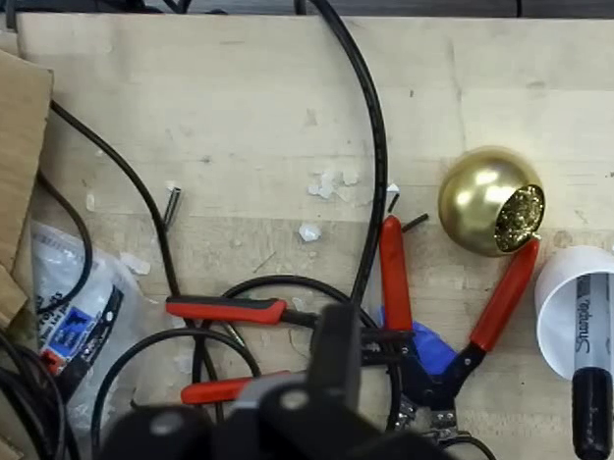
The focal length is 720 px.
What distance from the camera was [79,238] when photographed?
550mm

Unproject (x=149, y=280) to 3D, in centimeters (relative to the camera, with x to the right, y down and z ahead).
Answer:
(-11.1, 3.7, 54.5)

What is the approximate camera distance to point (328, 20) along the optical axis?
1.553 feet

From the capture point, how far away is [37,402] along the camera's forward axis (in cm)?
53.3

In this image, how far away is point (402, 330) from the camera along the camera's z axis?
1.622ft

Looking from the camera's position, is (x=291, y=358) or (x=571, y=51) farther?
(x=291, y=358)

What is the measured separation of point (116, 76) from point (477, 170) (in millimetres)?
260

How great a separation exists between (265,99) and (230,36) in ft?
0.153

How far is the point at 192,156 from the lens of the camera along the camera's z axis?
20.53 inches

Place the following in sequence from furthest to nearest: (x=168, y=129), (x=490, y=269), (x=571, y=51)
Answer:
(x=168, y=129)
(x=490, y=269)
(x=571, y=51)

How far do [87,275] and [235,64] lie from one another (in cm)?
18.5

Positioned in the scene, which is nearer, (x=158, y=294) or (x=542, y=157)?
(x=542, y=157)

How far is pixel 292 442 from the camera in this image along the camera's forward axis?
10.6 cm

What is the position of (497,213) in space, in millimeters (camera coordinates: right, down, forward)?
(111, -10, 411)

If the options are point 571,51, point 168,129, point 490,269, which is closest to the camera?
point 571,51

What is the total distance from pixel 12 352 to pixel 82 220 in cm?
10.1

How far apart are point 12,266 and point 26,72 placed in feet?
0.430

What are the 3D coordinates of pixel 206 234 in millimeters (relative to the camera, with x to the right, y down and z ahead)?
(-69, 4, 531)

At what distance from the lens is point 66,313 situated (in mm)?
548

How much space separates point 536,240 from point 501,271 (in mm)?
35

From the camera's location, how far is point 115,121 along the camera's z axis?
529 millimetres

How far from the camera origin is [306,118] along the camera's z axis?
0.497m

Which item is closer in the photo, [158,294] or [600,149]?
[600,149]
